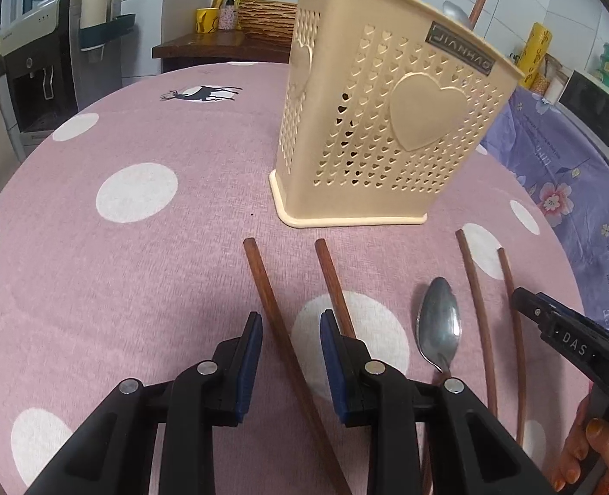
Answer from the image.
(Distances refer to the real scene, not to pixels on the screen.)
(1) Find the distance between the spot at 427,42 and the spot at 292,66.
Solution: approximately 8 cm
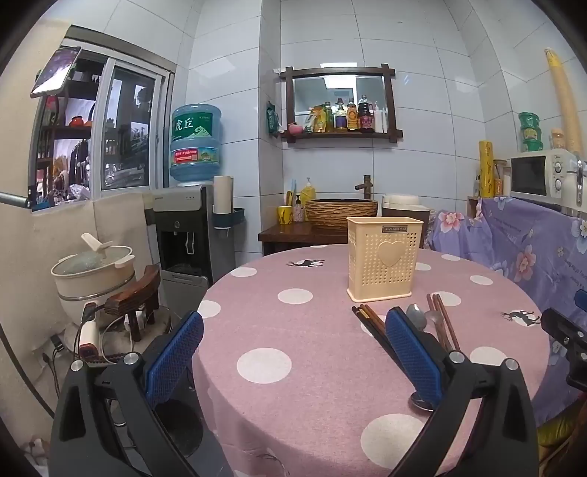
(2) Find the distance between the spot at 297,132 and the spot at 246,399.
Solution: approximately 139 cm
